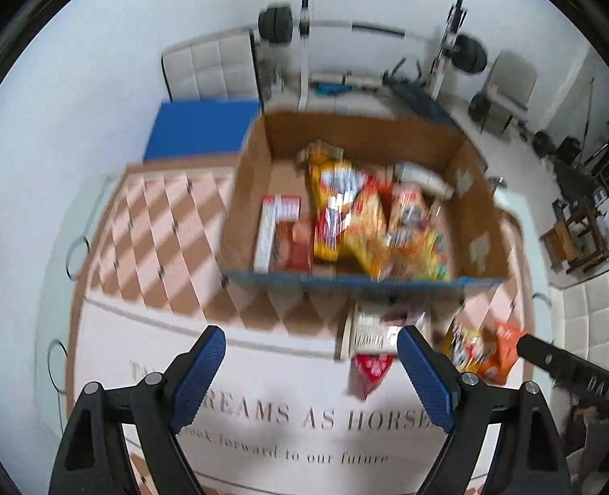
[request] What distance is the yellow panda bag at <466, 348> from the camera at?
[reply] 24.9 cm
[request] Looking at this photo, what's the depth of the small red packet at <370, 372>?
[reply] 24.9 cm
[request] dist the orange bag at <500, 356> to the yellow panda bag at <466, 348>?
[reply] 7.1 cm
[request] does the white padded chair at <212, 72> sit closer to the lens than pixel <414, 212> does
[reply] no
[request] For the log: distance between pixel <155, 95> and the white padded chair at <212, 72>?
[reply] 23.7 cm
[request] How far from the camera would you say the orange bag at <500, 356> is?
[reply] 23.8 cm
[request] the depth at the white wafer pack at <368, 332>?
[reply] 27.4 cm
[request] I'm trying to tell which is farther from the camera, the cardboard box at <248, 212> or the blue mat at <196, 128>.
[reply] the blue mat
